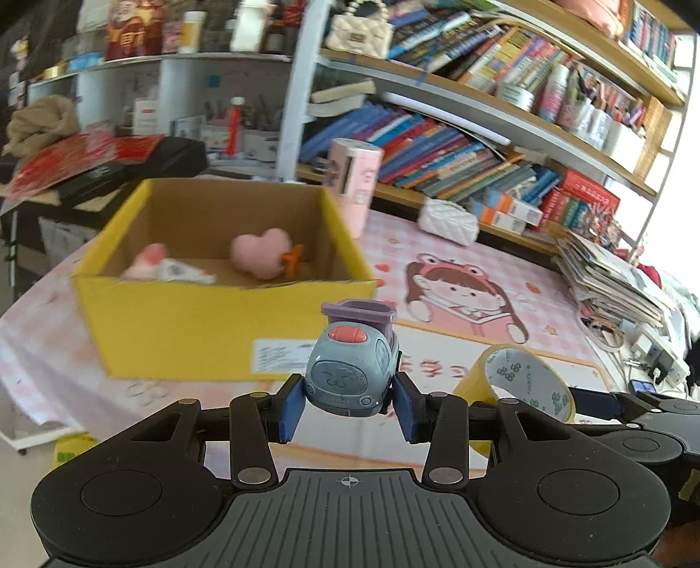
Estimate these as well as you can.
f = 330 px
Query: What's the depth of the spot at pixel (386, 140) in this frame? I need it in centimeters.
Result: 68.7 cm
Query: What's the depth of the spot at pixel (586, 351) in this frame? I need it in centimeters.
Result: 46.2 cm
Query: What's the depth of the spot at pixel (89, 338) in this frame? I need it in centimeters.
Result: 26.4 cm
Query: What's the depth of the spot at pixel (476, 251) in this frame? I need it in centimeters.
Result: 65.7 cm
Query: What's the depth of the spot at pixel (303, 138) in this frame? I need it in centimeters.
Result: 70.9 cm
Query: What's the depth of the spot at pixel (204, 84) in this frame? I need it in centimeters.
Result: 78.2 cm
